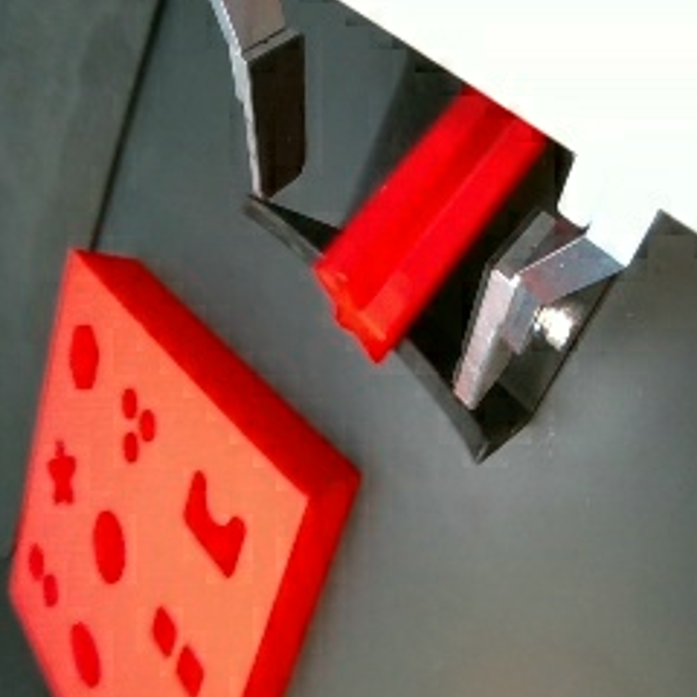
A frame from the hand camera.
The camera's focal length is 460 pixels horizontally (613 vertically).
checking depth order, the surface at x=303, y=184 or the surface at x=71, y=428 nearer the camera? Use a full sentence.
Of the two, the surface at x=303, y=184 and the surface at x=71, y=428, the one nearest the camera is the surface at x=303, y=184.

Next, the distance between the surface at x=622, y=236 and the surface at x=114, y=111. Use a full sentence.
In the real scene, the surface at x=622, y=236 and the surface at x=114, y=111 are separated by 0.366 m, point to point.

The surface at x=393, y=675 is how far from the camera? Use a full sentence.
The surface at x=393, y=675 has a depth from the camera of 0.236 m.

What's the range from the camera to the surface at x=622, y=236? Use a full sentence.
In this image, the depth of the surface at x=622, y=236 is roughly 0.085 m.

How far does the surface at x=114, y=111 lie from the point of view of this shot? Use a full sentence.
The estimated depth of the surface at x=114, y=111 from the camera is 0.343 m.

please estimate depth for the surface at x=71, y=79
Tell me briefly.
The depth of the surface at x=71, y=79 is 0.330 m.

